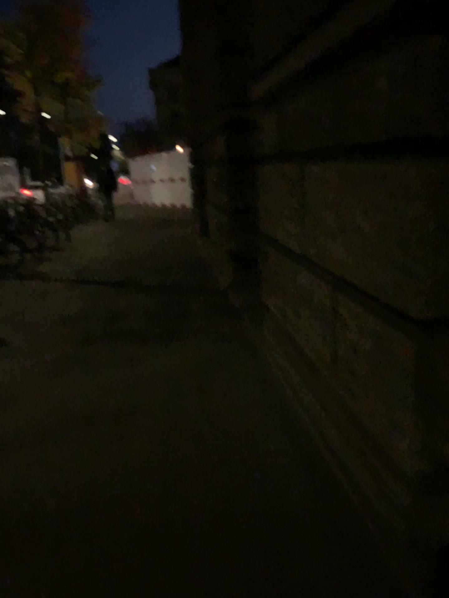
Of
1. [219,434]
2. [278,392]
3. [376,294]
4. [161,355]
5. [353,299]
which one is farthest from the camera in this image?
[161,355]

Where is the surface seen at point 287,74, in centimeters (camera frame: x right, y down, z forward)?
(32, -107, 246)

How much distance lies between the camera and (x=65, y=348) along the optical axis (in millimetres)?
3992

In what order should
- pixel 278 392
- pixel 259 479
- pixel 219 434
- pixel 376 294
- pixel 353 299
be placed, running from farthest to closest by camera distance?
pixel 278 392
pixel 219 434
pixel 259 479
pixel 353 299
pixel 376 294

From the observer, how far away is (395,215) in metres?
1.50

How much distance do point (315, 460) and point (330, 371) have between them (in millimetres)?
403

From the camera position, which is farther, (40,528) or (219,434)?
(219,434)

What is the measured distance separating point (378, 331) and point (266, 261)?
1.76m

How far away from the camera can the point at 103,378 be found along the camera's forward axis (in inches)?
131

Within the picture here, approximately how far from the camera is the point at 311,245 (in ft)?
7.78

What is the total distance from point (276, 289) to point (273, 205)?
0.53 meters

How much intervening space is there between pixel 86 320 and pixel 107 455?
248 cm

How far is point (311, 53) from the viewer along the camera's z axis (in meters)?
2.04

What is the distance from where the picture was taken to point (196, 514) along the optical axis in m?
1.96

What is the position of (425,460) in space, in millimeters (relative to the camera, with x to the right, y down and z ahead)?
(647, 537, 1604)

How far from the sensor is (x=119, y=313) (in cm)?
489

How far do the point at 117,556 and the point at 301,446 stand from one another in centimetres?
97

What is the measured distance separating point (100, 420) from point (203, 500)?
3.12 ft

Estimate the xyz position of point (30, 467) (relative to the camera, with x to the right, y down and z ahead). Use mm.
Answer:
(-913, 827, 2371)

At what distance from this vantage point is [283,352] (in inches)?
124

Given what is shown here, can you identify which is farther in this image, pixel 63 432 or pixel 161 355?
pixel 161 355

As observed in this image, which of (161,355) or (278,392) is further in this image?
(161,355)

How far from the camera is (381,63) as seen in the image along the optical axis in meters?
1.49
